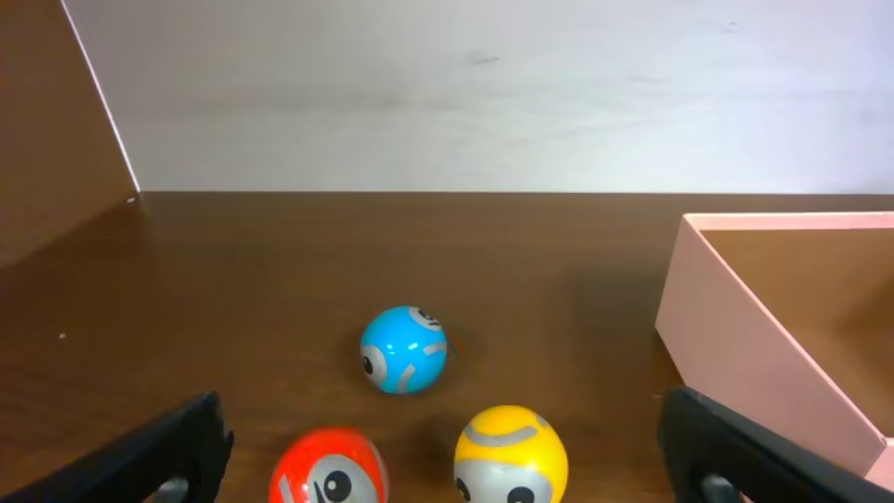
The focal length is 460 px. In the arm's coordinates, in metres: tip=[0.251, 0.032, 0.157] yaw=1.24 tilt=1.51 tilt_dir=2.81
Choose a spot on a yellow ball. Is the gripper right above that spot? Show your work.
Yellow ball: pixel (510, 454)
Going straight down, the gripper lands: below the image
Gap right in the image ≈ 0.027 m
Gap up in the image ≈ 0.073 m
Image right, in the arm's axes = (cos(yaw), sin(yaw)) = (cos(1.24), sin(1.24)) = (0.325, 0.946)
Image up, in the arm's axes = (-sin(yaw), cos(yaw)) = (-0.946, 0.325)
Move = gap right · image right + gap up · image up = 0.027 · (0.325, 0.946) + 0.073 · (-0.946, 0.325) = (-0.060, 0.049) m
Target = tip + move = (0.251, 0.032) + (-0.060, 0.049) = (0.191, 0.081) m
Distance to move = √((-0.060)² + 0.049²) = 0.077 m
Lined up (within 0.02 m)? 0.077 ≥ 0.02, so no
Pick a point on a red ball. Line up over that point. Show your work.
Red ball: pixel (328, 468)
Going straight down, the gripper lands: below the image
Gap right in the image ≈ -0.058 m
Gap up in the image ≈ 0.065 m
Image right, in the arm's axes = (cos(yaw), sin(yaw)) = (cos(1.24), sin(1.24)) = (0.325, 0.946)
Image up, in the arm's axes = (-sin(yaw), cos(yaw)) = (-0.946, 0.325)
Move = gap right · image right + gap up · image up = -0.058 · (0.325, 0.946) + 0.065 · (-0.946, 0.325) = (-0.080, -0.034) m
Target = tip + move = (0.251, 0.032) + (-0.080, -0.034) = (0.171, -0.002) m
Distance to move = √((-0.080)² + (-0.034)²) = 0.087 m
Already lined up (within 0.02 m)? 0.087 ≥ 0.02, so no
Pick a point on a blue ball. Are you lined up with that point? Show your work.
Blue ball: pixel (405, 348)
Going straight down, the gripper lands: below the image
Gap right in the image ≈ -0.031 m
Gap up in the image ≈ 0.157 m
Image right, in the arm's axes = (cos(yaw), sin(yaw)) = (cos(1.24), sin(1.24)) = (0.325, 0.946)
Image up, in the arm's axes = (-sin(yaw), cos(yaw)) = (-0.946, 0.325)
Move = gap right · image right + gap up · image up = -0.031 · (0.325, 0.946) + 0.157 · (-0.946, 0.325) = (-0.159, 0.022) m
Target = tip + move = (0.251, 0.032) + (-0.159, 0.022) = (0.092, 0.054) m
Distance to move = √((-0.159)² + 0.022²) = 0.161 m
Lined up (within 0.02 m)? 0.161 ≥ 0.02, so no
